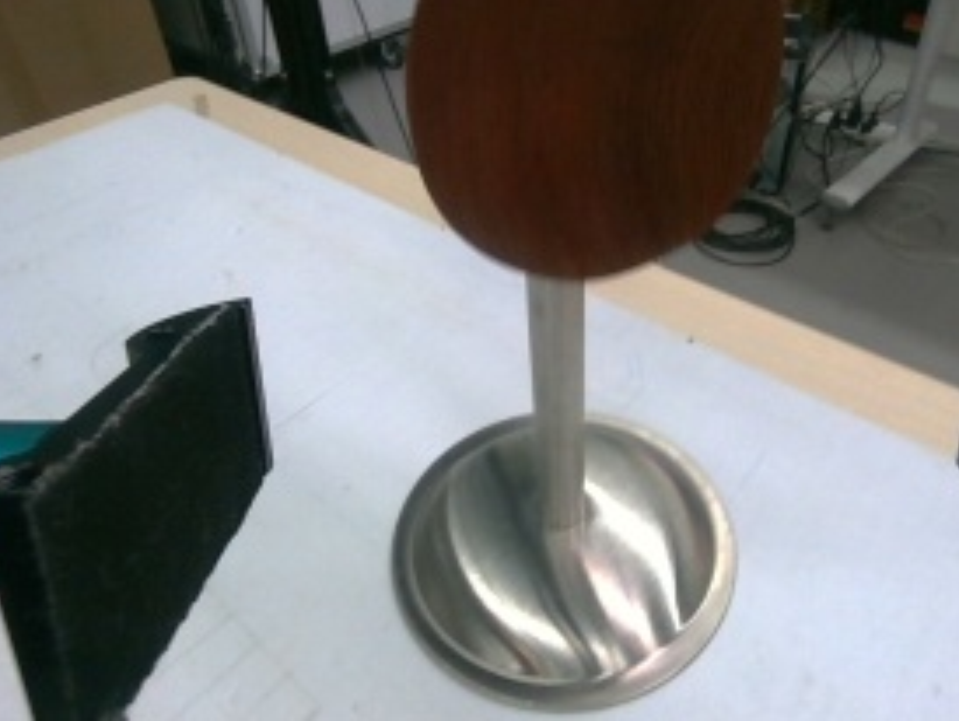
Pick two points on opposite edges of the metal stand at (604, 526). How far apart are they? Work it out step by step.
True size ~ 13.8 cm
Edges: (457, 446), (731, 596)
Size in pixels = sqrt((731 - 457)**2 + (596 - 446)**2) = 312 px
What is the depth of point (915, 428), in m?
0.38
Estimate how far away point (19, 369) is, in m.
0.43
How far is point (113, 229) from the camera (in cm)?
55.8
